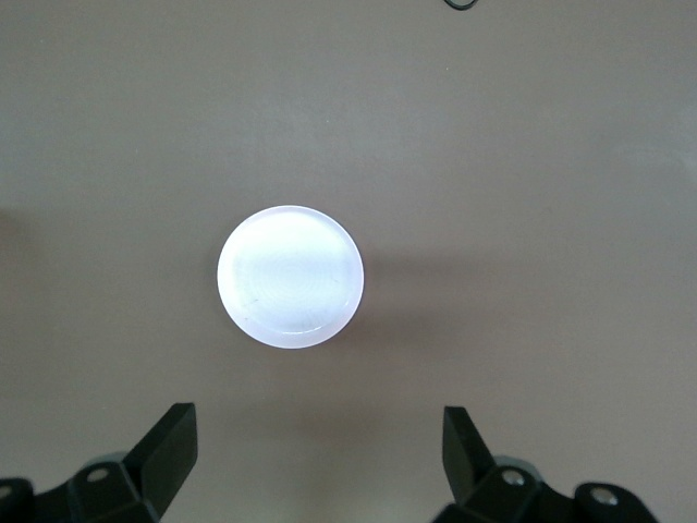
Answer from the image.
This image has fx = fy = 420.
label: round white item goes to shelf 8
**Question:** What's the length of the vector from the point at (x=290, y=276) to the spot at pixel (x=369, y=219)? (in millimeters)
**Answer:** 126 millimetres.

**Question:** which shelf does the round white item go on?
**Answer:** shelf 8

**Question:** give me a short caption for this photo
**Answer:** round white object below an open gripper

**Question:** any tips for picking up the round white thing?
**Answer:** line the jaws up on opposite sides of its rim and close them gently.

**Question:** What is the distance between the spot at pixel (x=366, y=485) and the spot at pixel (x=621, y=382), measured point to point? (in millimeters)
**Answer:** 385 millimetres.

**Question:** Judge whether the point at (x=290, y=276) lies more than 1000 millimetres away from the camera.
**Answer:** No.

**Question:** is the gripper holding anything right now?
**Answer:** no, it's empty

